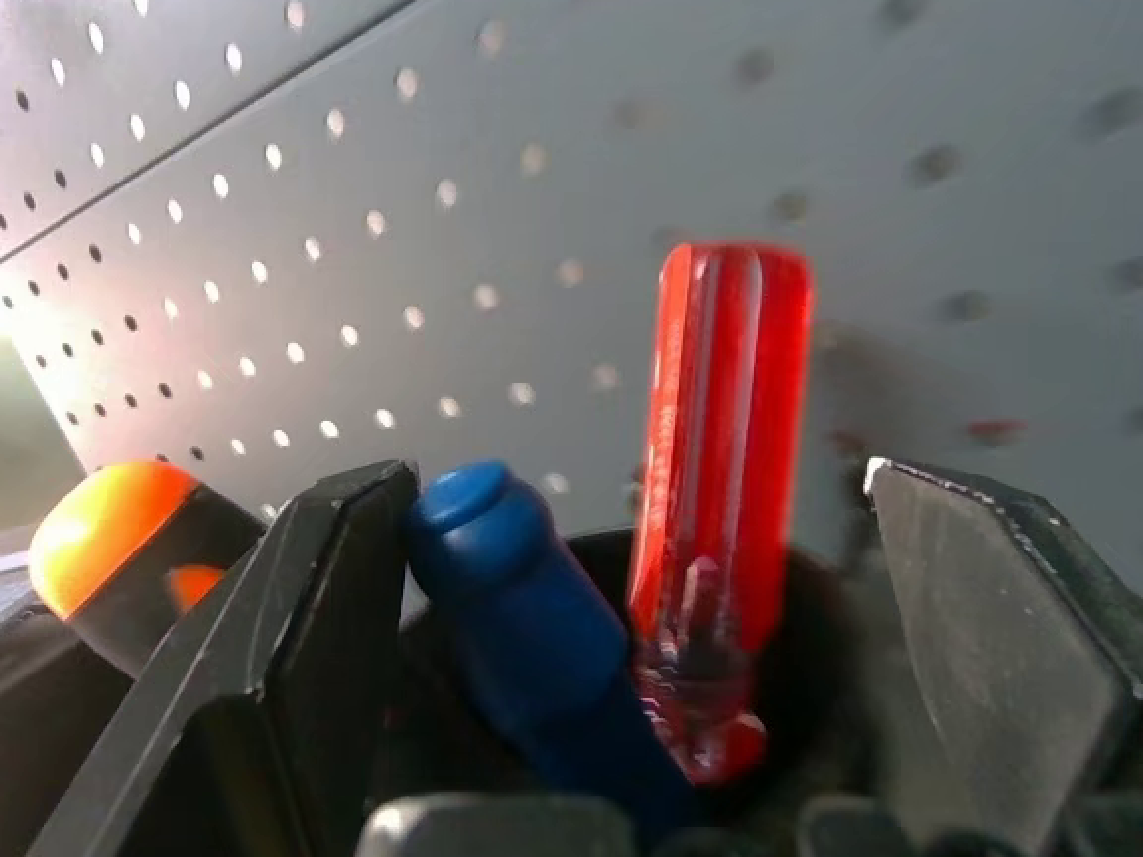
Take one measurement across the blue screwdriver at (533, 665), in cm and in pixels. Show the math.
Real size ≈ 2.2 cm
Opposite edges: (473, 695), (621, 623)
Size in pixels = sqrt((621 - 473)^2 + (695 - 623)^2) = 165 px
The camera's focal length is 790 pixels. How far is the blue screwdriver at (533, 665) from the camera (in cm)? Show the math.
Distance from the camera = focal length * real size / size in pixels = 790 * 2.2 / 165 = 10.5 cm
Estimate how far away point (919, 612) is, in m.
0.091
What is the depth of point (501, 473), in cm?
9.8
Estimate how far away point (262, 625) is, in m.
0.066
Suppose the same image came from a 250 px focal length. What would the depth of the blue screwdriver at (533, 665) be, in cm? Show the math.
Distance from the camera = focal length * real size / size in pixels = 250 * 2.2 / 165 = 3.3 cm
